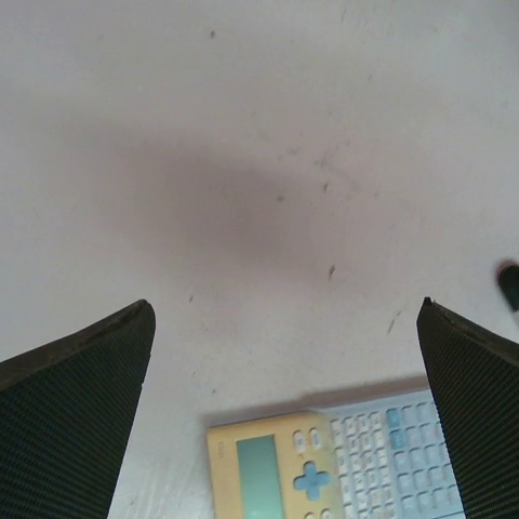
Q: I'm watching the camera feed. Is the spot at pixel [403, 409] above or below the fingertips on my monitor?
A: below
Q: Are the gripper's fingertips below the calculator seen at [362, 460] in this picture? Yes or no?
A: no
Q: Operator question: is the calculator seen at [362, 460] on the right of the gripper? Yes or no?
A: yes
